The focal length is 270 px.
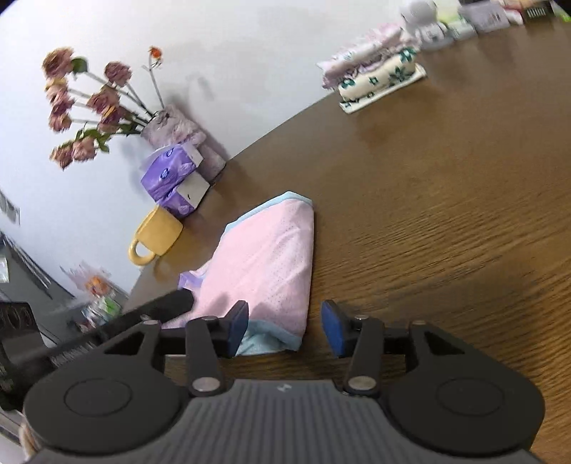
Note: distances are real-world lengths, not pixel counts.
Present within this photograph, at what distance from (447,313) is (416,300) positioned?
0.073ft

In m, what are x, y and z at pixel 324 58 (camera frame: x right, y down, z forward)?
(0.091, -0.428, 0.515)

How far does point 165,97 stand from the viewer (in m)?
0.637

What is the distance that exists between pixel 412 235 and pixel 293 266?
8.6 cm

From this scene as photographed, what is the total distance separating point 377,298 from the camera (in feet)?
0.527

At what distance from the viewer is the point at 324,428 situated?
4.2 centimetres

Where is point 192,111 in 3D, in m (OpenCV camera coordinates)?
(-0.263, -0.370, 0.665)

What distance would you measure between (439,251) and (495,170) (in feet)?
0.280

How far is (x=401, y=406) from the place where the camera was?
46 mm

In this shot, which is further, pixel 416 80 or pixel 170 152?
pixel 170 152

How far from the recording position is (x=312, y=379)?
0.151 metres

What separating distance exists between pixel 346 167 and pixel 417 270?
172 mm

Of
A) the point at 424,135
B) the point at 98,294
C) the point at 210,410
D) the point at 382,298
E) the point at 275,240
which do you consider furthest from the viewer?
the point at 98,294

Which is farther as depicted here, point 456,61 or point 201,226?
point 201,226

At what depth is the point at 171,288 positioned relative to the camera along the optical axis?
0.398 m

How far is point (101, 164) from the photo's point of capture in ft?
2.782

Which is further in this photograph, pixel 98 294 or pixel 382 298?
pixel 98 294

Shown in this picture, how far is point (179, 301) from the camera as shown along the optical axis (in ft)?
0.549

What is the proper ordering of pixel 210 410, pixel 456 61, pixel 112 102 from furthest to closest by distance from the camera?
pixel 112 102 > pixel 456 61 > pixel 210 410

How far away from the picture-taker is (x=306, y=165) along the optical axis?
0.364 m

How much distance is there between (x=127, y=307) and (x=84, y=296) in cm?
167.4

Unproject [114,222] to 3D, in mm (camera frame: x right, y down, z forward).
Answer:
(-822, -92, 1092)

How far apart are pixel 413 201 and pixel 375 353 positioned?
0.157m
